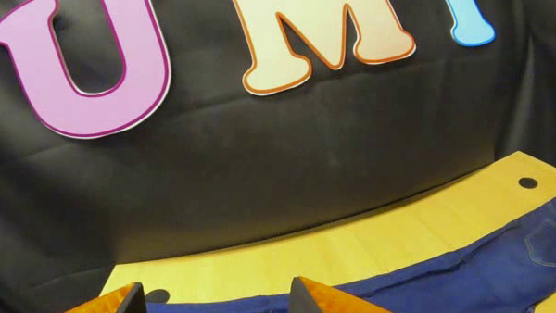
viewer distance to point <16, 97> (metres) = 0.343
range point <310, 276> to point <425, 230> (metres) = 0.244
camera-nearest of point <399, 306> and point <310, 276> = point <399, 306>
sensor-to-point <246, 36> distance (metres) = 0.407
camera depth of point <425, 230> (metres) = 0.509
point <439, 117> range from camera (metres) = 0.542
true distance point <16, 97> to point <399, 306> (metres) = 0.709
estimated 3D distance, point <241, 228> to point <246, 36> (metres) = 0.390
